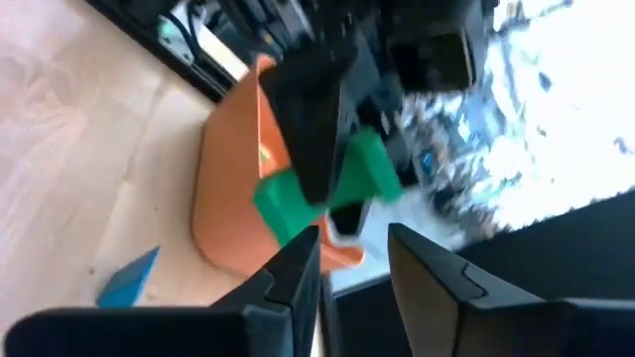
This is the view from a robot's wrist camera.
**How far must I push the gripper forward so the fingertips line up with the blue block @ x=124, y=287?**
Around 8.5 cm

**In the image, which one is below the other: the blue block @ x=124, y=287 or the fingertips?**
The blue block @ x=124, y=287

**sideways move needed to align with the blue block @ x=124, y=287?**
14.7 cm to the left

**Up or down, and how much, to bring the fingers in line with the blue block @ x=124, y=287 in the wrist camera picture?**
9.2 cm down

